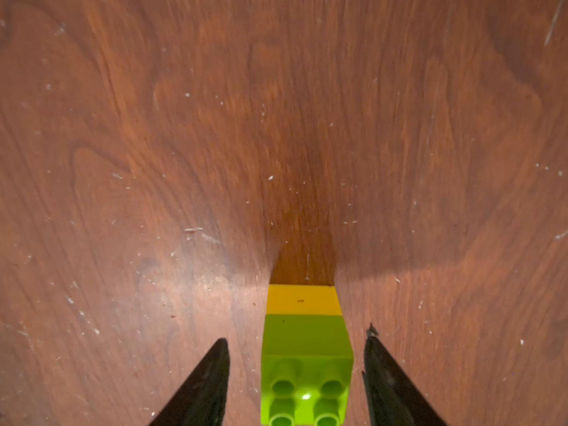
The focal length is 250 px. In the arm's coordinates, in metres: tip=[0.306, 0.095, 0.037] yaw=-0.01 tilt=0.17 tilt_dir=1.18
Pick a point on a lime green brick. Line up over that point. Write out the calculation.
Lime green brick: pixel (307, 348)
Going straight down, the gripper lands at: (305, 355)
Offset right in the picture ≈ 0.000 m
Offset up in the picture ≈ 0.012 m
Picture right, in the arm's axes = (cos(yaw), sin(yaw)) = (cos(-0.01), sin(-0.01)) = (1.000, -0.010)
Picture up, in the arm's axes = (-sin(yaw), cos(yaw)) = (0.010, 1.000)
Move = offset right × picture right + offset up × picture up = 0.000 × (1.000, -0.010) + 0.012 × (0.010, 1.000) = (0.000, 0.012) m
New position = tip + move = (0.306, 0.095) + (0.000, 0.012) = (0.306, 0.107) m
Distance to move = √(0.000² + 0.012²) = 0.012 m
Lined up before the move (within 0.02 m)? 0.012 < 0.02, so yes
